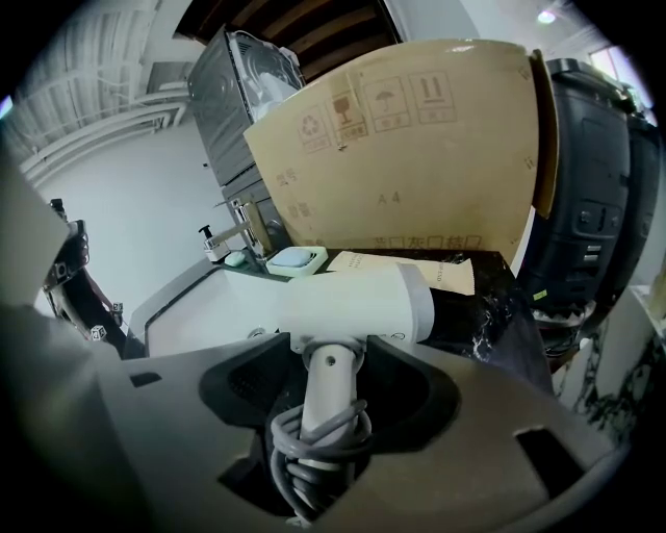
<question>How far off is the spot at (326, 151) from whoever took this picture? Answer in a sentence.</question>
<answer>The camera sees the spot at (326, 151) at a depth of 22.7cm.</answer>
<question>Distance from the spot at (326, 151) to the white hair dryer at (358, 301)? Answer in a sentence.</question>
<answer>The distance of the white hair dryer at (358, 301) from the spot at (326, 151) is about 24.7cm.</answer>
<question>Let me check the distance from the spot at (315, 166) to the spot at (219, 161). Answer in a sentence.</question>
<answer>distance from the spot at (315, 166) to the spot at (219, 161) is roughly 86.7cm</answer>
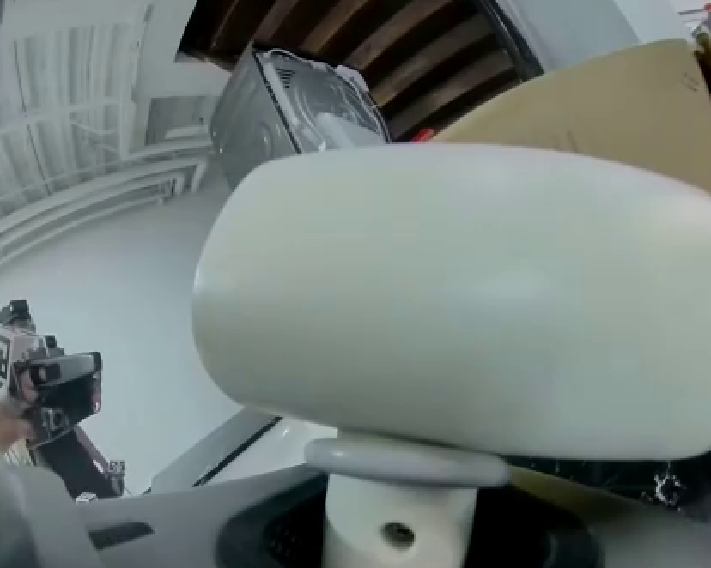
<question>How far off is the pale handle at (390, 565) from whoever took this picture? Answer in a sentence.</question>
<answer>The camera sees the pale handle at (390, 565) at a depth of 4.8cm.</answer>
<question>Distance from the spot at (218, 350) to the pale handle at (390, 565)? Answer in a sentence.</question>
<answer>The distance of the pale handle at (390, 565) from the spot at (218, 350) is about 8.0cm.</answer>
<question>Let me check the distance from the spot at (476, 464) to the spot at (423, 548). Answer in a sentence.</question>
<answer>distance from the spot at (476, 464) to the spot at (423, 548) is roughly 3.3cm</answer>
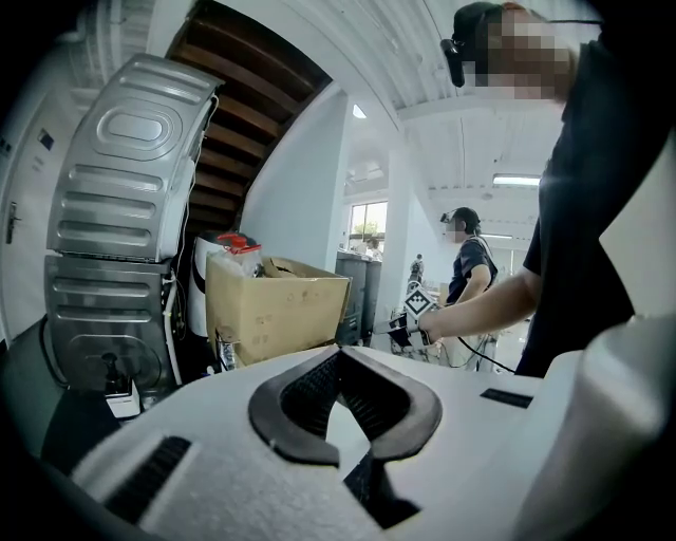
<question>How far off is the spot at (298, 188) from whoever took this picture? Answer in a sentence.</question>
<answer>The camera sees the spot at (298, 188) at a depth of 119.9cm.</answer>
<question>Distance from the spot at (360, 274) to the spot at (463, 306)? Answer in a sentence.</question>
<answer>The distance of the spot at (463, 306) from the spot at (360, 274) is about 114.0cm.</answer>
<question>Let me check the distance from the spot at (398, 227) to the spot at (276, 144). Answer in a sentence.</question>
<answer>distance from the spot at (398, 227) to the spot at (276, 144) is roughly 149.8cm</answer>
